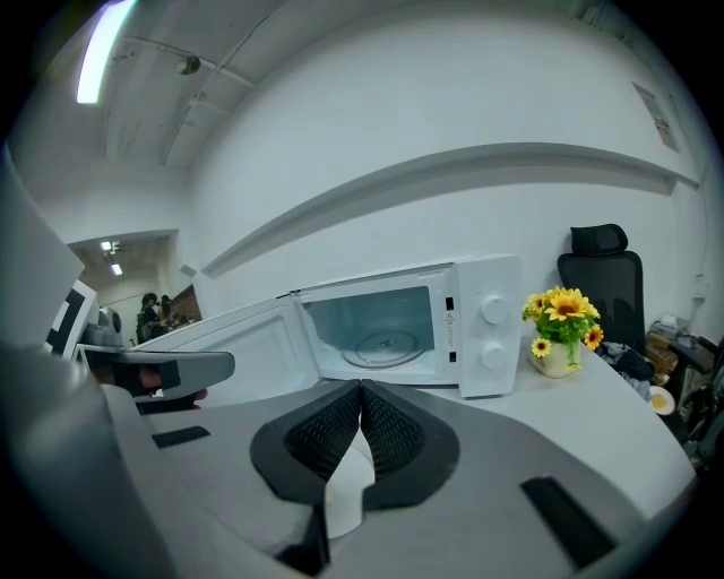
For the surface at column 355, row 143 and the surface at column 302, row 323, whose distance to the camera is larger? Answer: the surface at column 355, row 143
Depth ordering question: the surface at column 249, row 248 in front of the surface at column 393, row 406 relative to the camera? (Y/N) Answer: N
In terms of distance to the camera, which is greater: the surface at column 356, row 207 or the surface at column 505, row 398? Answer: the surface at column 356, row 207
